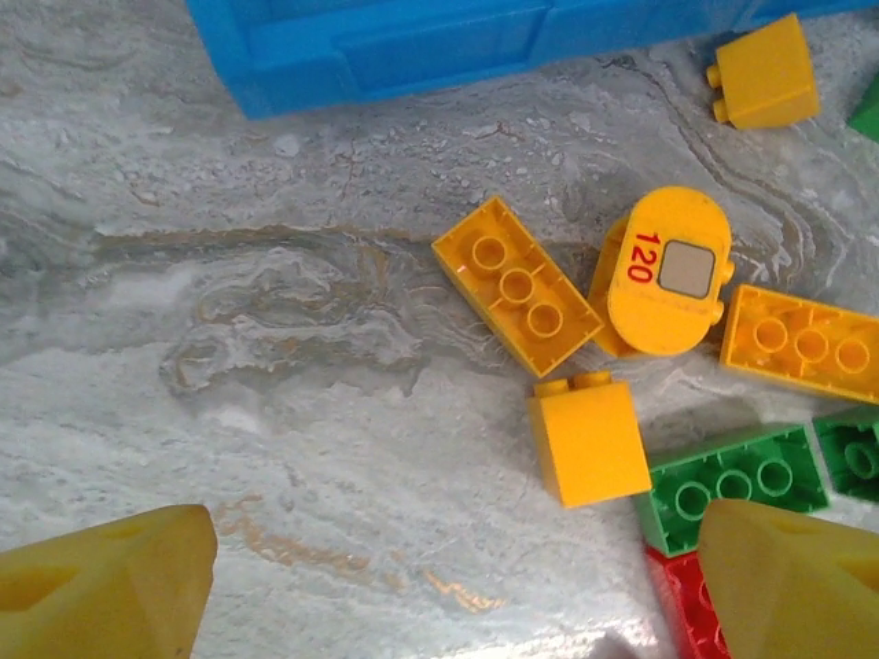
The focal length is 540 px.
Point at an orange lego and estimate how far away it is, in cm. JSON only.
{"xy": [489, 254], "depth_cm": 20.4}
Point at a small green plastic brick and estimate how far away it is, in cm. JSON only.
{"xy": [764, 466], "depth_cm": 20.3}
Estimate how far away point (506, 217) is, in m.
0.202
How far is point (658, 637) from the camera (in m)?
0.208
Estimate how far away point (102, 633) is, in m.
0.066
